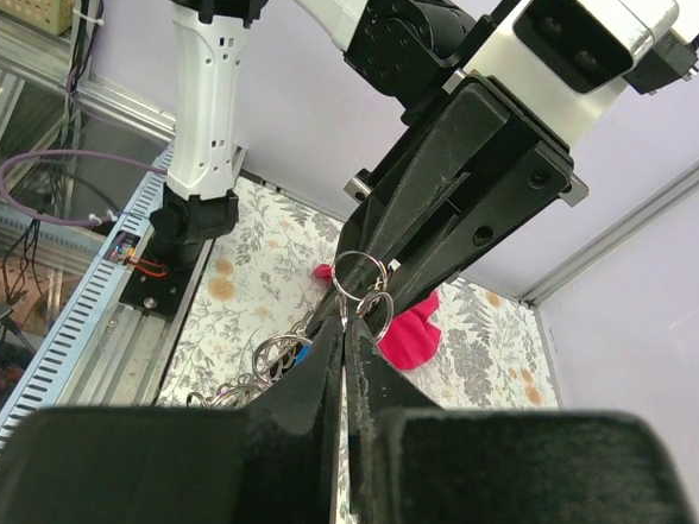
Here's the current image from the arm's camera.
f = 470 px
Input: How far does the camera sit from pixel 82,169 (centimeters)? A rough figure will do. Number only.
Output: 69
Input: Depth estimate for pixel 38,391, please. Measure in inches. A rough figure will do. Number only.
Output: 19
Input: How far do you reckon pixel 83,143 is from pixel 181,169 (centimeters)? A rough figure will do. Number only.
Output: 32
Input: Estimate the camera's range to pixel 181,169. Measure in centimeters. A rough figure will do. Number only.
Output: 52
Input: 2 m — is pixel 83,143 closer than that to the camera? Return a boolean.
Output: true
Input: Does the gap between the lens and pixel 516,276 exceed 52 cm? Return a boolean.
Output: true
